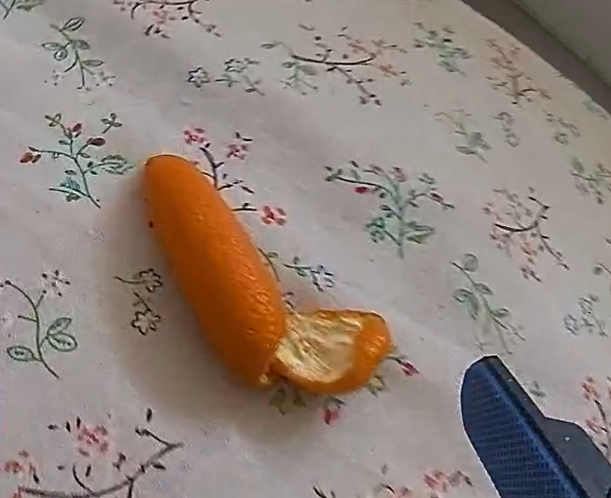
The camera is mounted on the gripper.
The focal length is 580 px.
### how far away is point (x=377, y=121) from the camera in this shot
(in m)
0.262

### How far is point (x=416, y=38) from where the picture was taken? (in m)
0.312

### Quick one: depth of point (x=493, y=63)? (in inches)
13.0

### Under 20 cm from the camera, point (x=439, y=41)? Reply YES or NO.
NO

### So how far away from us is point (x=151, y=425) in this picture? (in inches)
6.5

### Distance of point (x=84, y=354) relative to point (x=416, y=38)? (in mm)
249

